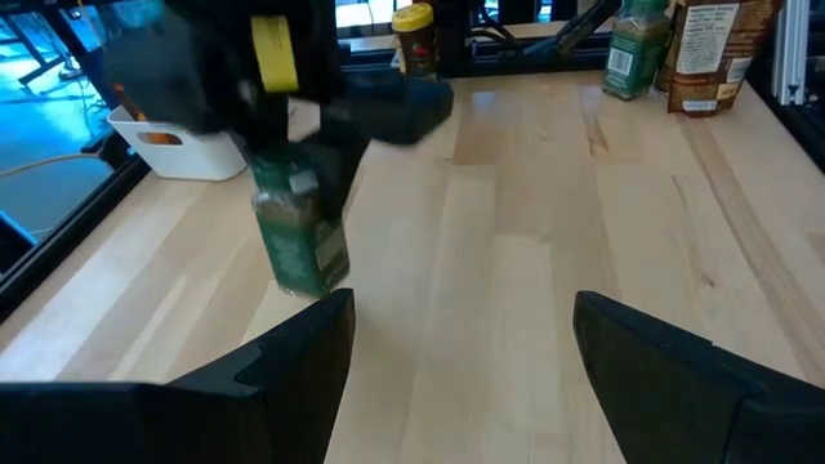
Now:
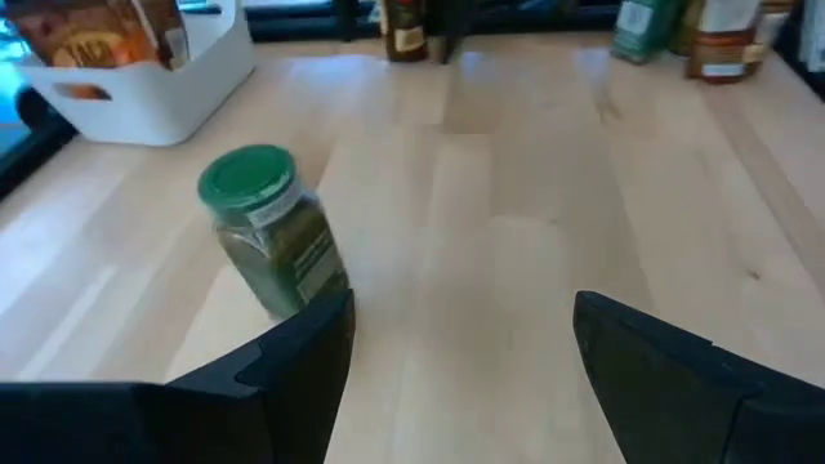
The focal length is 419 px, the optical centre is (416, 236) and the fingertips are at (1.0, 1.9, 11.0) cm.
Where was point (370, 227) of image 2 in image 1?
[390, 246]
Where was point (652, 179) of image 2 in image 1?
[631, 203]
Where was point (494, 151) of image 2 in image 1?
[497, 180]
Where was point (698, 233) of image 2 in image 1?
[666, 249]
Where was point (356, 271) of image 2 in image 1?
[377, 282]
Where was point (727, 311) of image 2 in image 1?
[686, 313]
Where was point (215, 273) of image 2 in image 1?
[267, 283]
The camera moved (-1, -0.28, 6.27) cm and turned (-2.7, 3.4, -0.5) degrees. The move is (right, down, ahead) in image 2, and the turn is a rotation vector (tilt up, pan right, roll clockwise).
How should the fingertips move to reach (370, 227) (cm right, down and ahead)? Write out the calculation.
In image 1: (390, 246)
Lens distortion: small
Corrected for the turn = (390, 246) rotated by (2.7, -3.4, 0.5) degrees = (365, 226)
Disparity in x = 365 - 370 = -5 px, too small to triangulate
Depth ~ 30.4 cm
Right of the camera = (x - centre x) * depth / focal length = (370 - 416) * 30.4 / 419 = -3.3 cm
Down from the camera = (y - centre y) * depth / focal length = (227 - 236) * 30.4 / 419 = -0.7 cm
From the fingertips = (right, down, depth) - fingertips = (-3.3, -0.7, 30.4) - (1.0, 1.9, 11.0) = (-4.3, -2.6, 19.4) cm
Between the fingers? no
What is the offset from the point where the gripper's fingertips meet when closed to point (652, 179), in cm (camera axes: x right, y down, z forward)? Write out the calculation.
In image 1: (631, 203)
Lens distortion: small
Corrected for the turn = (631, 203) rotated by (2.7, -3.4, 0.5) degrees = (602, 186)
Disparity in x = 602 - 652 = -50 px
Pixels from centre = 602 - 416 = 186 px
Depth = (focal length * move right - pixels from centre * move ahead) / disparity = (419 * (-1) - 186 * 6.27) / (-50) = (-419 - 1166.22) / (-50) = -1585.22 / (-50) = 31.7 cm
Right of the camera ~ 18.1 cm
Down from the camera ~ -4.3 cm
From the fingertips = (right, down, depth) - fingertips = (18.1, -4.3, 31.7) - (1.0, 1.9, 11.0) = (17.1, -6.2, 20.7) cm
Between the fingers? no
